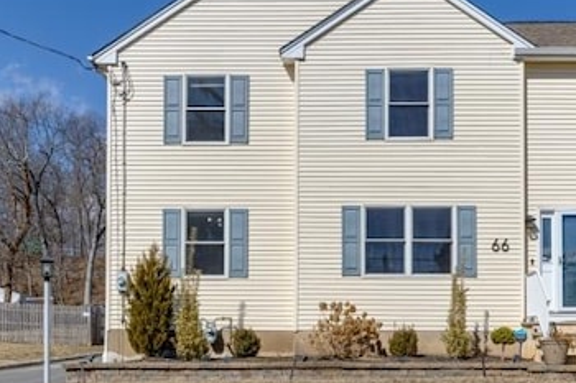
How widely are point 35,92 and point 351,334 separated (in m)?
37.9

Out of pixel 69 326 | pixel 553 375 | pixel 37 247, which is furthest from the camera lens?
pixel 69 326

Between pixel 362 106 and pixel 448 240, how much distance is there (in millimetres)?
2971

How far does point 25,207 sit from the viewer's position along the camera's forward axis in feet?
135

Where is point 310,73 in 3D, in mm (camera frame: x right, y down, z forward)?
(426, -2219, 13378)

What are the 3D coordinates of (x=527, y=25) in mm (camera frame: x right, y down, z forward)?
(5201, -3609, 15243)

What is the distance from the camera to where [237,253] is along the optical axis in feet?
44.7

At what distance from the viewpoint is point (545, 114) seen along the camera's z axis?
528 inches

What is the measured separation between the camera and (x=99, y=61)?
560 inches

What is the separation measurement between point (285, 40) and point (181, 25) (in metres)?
2.06

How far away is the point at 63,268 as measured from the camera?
159 ft

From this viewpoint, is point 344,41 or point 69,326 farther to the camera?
point 69,326

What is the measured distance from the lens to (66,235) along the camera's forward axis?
1914 inches

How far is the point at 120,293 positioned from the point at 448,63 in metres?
7.58

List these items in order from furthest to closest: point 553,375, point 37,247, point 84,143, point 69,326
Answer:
point 84,143
point 69,326
point 37,247
point 553,375

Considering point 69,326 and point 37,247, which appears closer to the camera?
point 37,247

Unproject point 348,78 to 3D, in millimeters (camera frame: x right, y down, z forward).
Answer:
(1136, -2130, 13350)

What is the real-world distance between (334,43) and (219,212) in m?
3.89

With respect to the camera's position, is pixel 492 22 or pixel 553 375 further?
pixel 492 22

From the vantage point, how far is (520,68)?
13111 millimetres

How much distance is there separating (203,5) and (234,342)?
21.6 feet

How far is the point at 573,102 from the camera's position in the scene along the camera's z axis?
526 inches

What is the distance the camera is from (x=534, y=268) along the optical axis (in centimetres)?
1305
